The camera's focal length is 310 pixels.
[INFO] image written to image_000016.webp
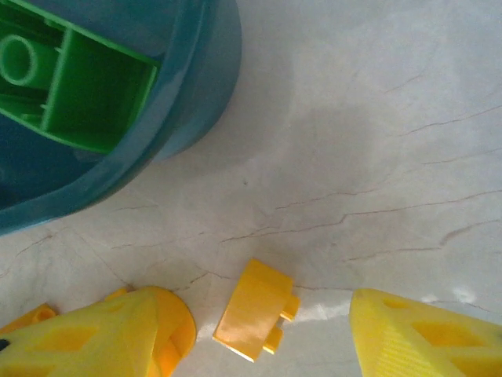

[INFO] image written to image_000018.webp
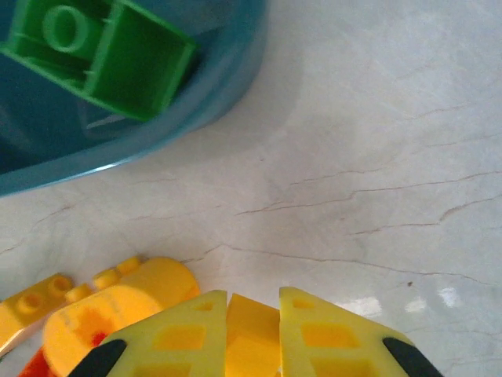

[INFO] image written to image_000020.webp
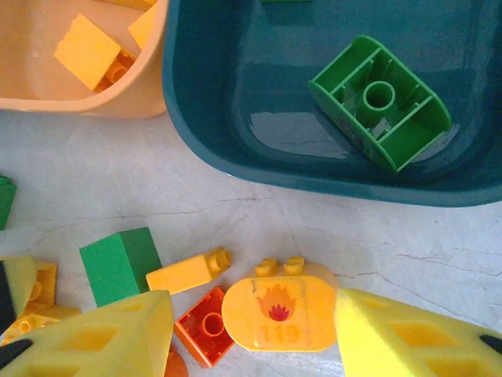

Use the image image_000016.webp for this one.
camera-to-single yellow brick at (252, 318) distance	11.4 cm
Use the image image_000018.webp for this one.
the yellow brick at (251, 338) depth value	8.0 cm
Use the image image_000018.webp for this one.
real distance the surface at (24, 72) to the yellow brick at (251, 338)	15.7 cm
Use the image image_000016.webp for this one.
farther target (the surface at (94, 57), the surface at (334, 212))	the surface at (334, 212)
